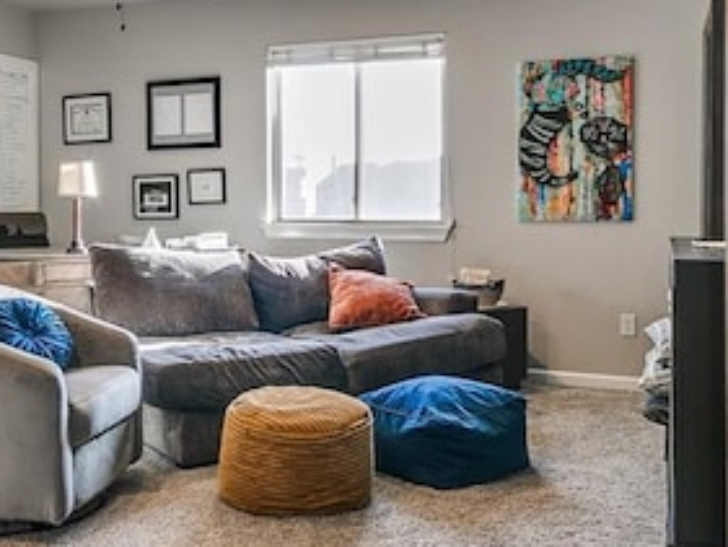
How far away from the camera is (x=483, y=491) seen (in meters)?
3.37

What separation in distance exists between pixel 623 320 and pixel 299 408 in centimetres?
264

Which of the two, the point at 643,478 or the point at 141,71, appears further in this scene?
the point at 141,71

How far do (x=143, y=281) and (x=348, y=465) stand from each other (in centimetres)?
182

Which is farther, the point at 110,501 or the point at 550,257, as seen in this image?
the point at 550,257

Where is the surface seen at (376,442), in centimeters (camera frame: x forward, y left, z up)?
(351, -4, -65)

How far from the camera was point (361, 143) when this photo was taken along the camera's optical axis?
5684 mm

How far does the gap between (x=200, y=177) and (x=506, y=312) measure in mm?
2380

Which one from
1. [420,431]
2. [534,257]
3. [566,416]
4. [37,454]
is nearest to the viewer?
[37,454]

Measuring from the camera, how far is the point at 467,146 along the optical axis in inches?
212

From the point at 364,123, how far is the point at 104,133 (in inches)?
79.1

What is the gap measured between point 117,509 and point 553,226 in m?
3.12

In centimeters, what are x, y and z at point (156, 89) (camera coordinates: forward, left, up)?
(609, 149, 133)

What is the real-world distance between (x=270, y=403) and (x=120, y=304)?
151cm

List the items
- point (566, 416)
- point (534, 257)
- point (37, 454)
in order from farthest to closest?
1. point (534, 257)
2. point (566, 416)
3. point (37, 454)

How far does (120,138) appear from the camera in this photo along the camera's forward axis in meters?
6.24

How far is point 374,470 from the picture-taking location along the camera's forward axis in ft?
11.5

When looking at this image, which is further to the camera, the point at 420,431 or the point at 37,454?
the point at 420,431

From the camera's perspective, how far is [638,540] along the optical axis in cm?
291

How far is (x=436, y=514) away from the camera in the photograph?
3112mm

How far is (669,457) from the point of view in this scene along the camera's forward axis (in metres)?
2.61

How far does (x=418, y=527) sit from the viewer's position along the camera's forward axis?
9.81 ft

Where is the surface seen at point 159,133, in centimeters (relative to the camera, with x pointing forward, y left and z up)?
(613, 148, 101)
